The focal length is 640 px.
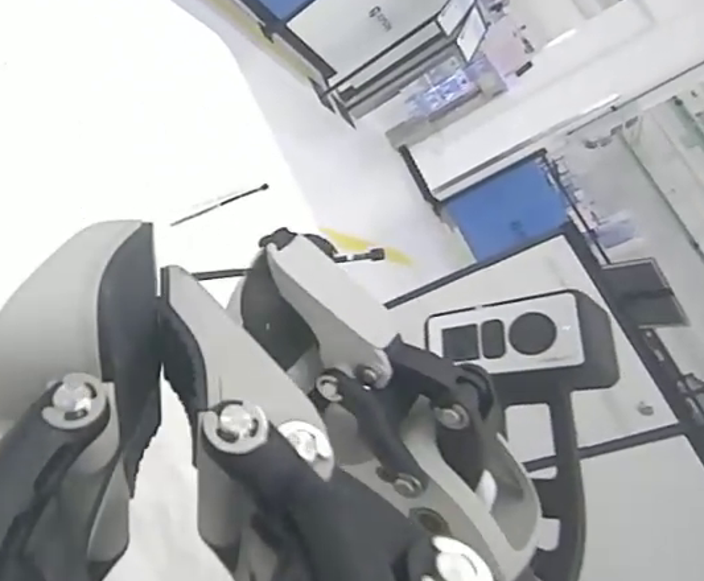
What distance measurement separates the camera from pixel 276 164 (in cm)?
65.5

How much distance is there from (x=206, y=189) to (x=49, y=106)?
0.552ft

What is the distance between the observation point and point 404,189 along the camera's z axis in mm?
4337

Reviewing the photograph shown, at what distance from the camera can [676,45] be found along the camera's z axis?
4087mm

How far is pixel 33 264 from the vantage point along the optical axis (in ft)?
0.86

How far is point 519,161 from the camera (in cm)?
464.0

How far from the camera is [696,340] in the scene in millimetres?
5552

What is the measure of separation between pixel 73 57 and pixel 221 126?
0.20 metres

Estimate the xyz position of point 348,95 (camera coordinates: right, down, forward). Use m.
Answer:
(-0.040, -1.276, 3.988)

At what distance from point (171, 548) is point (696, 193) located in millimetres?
5975

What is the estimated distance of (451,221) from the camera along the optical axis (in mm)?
4834

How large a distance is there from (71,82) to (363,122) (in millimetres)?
4213

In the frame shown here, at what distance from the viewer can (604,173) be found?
5659 mm

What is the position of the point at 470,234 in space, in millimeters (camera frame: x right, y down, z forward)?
(799, -423, 4798)

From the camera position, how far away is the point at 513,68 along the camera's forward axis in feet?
14.63

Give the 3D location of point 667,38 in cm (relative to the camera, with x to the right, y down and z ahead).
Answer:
(172.3, -148.1, 411.1)
